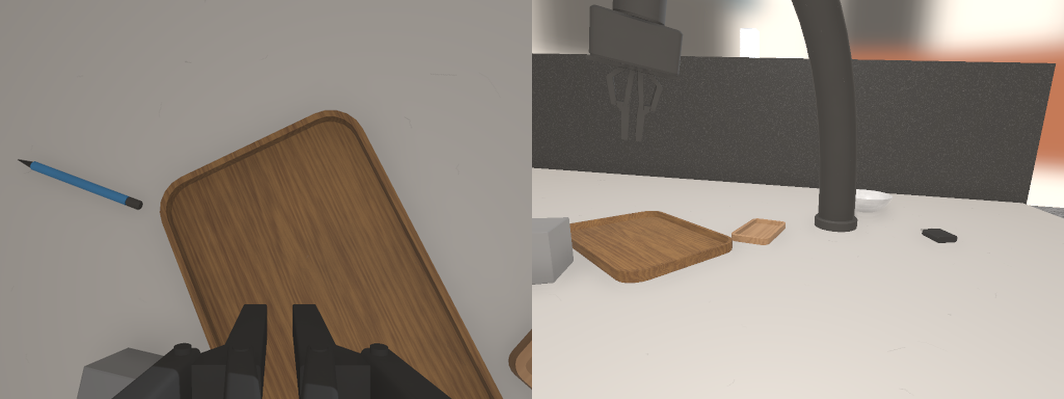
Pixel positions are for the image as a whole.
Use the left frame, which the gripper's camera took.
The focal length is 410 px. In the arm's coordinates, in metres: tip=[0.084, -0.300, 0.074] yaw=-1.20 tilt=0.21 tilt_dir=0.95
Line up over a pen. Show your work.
Pen: at (84, 185)
Spot straight below the gripper: (303, 291)
Error right in the image ~ -0.186 m
Error up in the image ~ 0.088 m
Image right, in the arm's axes = (cos(yaw), sin(yaw)) = (cos(-1.20), sin(-1.20)) = (0.362, -0.932)
Image up, in the arm's axes = (-sin(yaw), cos(yaw)) = (0.932, 0.362)
Move = error right * image right + error up * image up = -0.186 * (0.362, -0.932) + 0.088 * (0.932, 0.362) = (0.015, 0.205) m
New position = tip + move = (0.084, -0.300) + (0.015, 0.205) = (0.099, -0.095) m
Distance to move = sqrt(0.015**2 + 0.205**2) = 0.206 m
Already lined up (within 0.02 m)? 0.206 >= 0.02, so no
